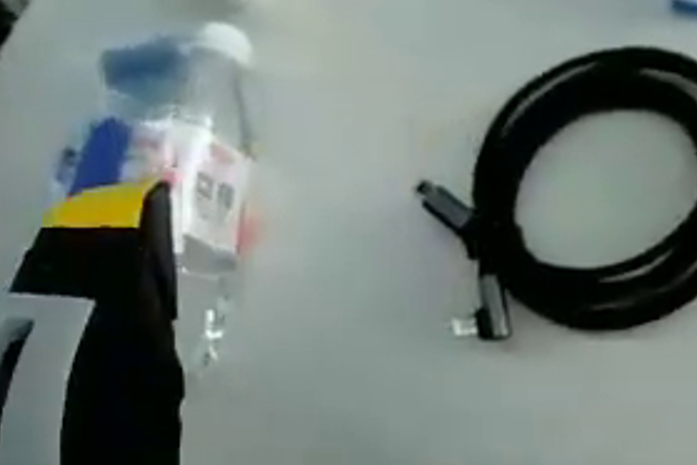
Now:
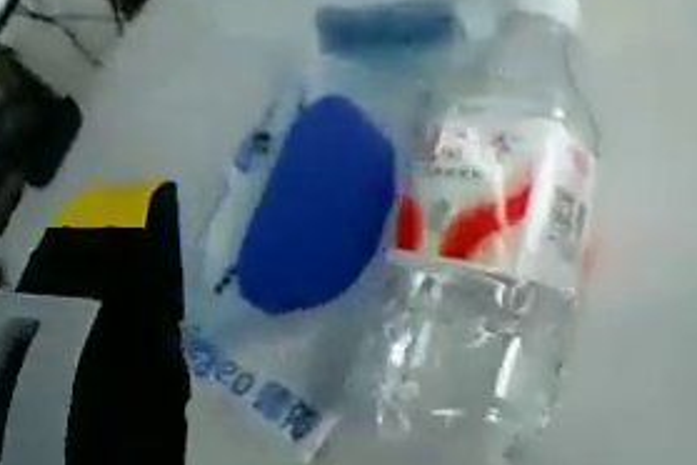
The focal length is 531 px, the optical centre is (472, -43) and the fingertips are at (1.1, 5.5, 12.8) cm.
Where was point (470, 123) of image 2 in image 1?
[157, 130]
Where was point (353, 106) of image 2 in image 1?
[123, 125]
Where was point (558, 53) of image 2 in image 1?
[228, 79]
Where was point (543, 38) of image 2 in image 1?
[215, 69]
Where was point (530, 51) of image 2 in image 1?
[204, 78]
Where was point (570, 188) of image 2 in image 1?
[210, 172]
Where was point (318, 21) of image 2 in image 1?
[103, 62]
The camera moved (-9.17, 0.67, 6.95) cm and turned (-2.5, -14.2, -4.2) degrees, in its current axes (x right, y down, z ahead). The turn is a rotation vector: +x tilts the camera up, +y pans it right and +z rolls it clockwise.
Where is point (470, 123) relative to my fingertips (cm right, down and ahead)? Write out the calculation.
In image 1: (157, 130)
Lens distortion: too large to triangulate
Depth by eye ~ 15.3 cm
Right of the camera ~ -0.1 cm
Down from the camera ~ 5.0 cm
Offset = (right, down, depth) - fingertips = (-0.1, 5.0, 15.3) - (1.1, 5.5, 12.8) = (-1.2, -0.5, 2.5) cm
Is that point where the fingertips would close? no
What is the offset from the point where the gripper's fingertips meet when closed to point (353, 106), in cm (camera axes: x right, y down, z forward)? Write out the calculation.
In image 1: (123, 125)
Lens distortion: too large to triangulate
Depth by eye ~ 23.3 cm
Right of the camera ~ -5.5 cm
Down from the camera ~ 6.8 cm
Offset = (right, down, depth) - fingertips = (-5.5, 6.8, 23.3) - (1.1, 5.5, 12.8) = (-6.6, 1.3, 10.5) cm
Is that point where the fingertips would close? no
